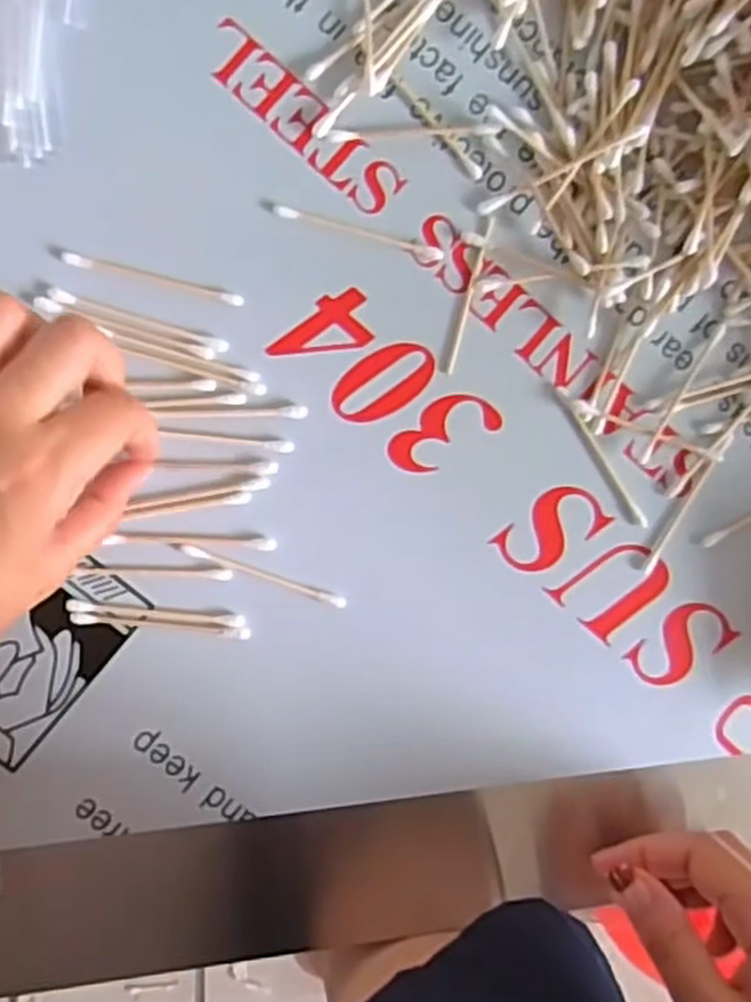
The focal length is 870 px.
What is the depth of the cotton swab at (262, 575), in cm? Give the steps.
Endpoints: (180, 546), (346, 604)
Physical size ≈ 7.3 cm
Apparent size = √((346 - 180)² + (604 - 546)²) = 176 px
Distance = focal length · physical size / apparent size = 870 · 7.3 / 176 = 36.1 cm
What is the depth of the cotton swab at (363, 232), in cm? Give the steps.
Endpoints: (262, 207), (444, 259)
Physical size ≈ 7.8 cm
Apparent size = √((444 - 262)² + (259 - 207)²) = 189 px
Distance = focal length · physical size / apparent size = 870 · 7.8 / 189 = 35.9 cm
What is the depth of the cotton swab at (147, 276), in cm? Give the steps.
Endpoints: (50, 252), (243, 301)
Physical size ≈ 8.0 cm
Apparent size = √((243 - 50)² + (301 - 252)²) = 199 px
Distance = focal length · physical size / apparent size = 870 · 8.0 / 199 = 35.0 cm
